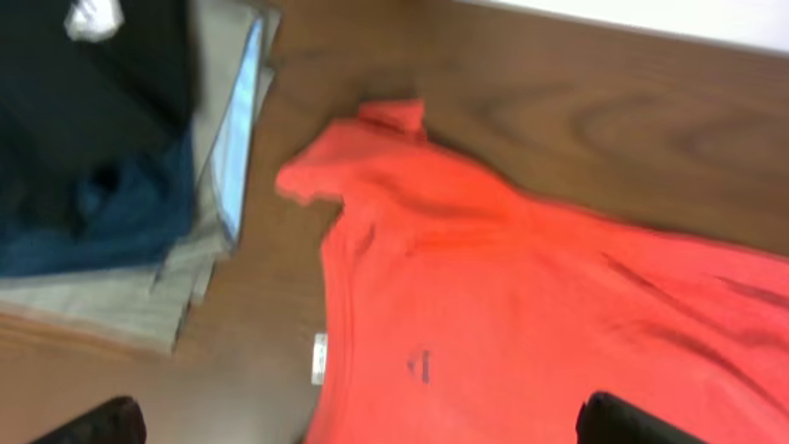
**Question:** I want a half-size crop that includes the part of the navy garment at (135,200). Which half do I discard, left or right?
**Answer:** Right.

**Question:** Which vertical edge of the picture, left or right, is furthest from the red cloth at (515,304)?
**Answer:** Left.

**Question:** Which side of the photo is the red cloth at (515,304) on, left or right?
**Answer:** Right.

